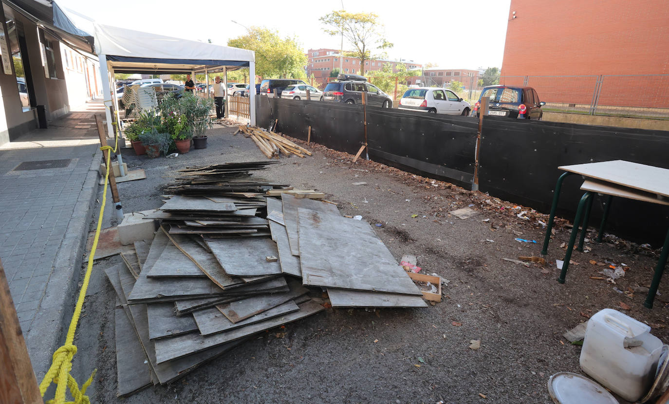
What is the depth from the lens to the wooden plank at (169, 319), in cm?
278.7
